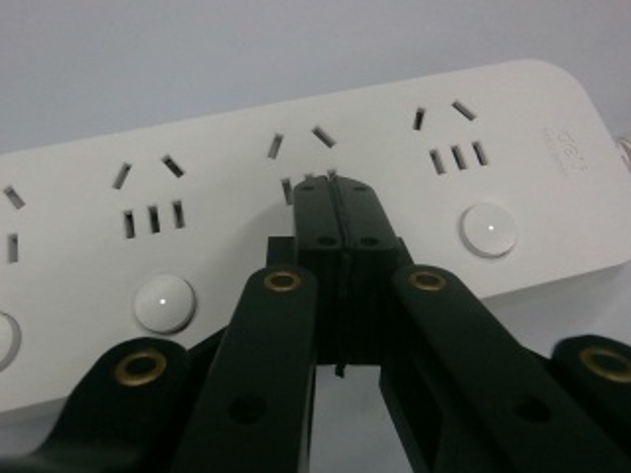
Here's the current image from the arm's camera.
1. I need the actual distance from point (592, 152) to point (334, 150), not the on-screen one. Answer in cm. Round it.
7 centimetres
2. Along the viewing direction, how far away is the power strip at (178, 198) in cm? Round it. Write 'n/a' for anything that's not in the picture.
11 centimetres
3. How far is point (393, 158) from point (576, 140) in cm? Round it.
5 centimetres
